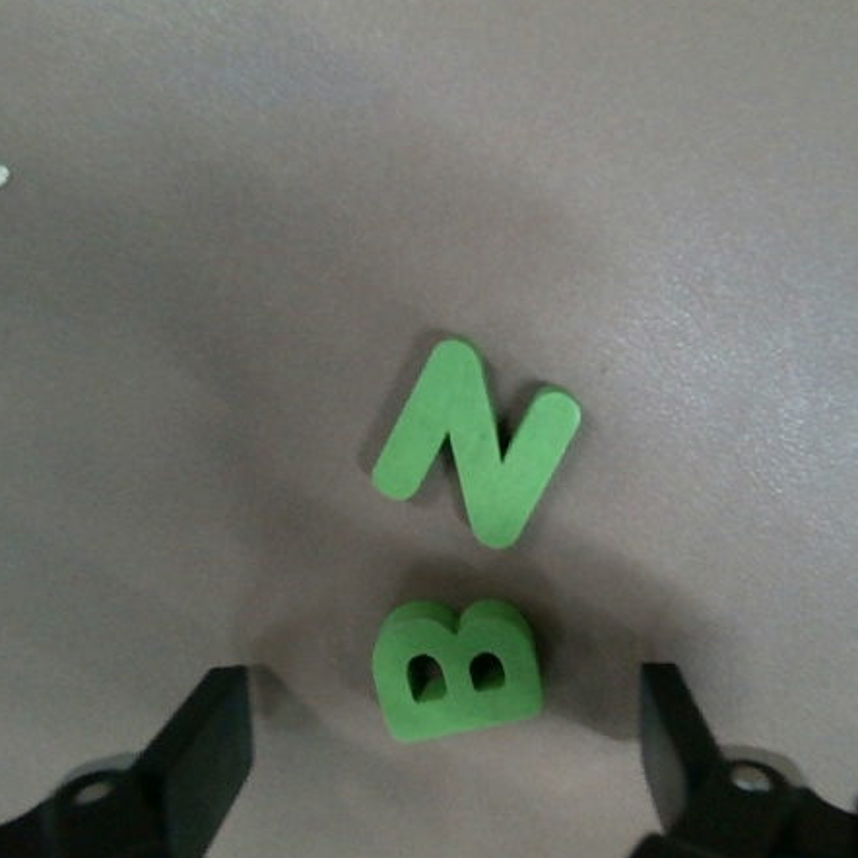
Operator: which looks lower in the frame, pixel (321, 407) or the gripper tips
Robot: The gripper tips.
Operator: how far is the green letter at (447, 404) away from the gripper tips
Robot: Roughly 67 millimetres.
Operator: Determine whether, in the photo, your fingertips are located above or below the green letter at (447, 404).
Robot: Below.
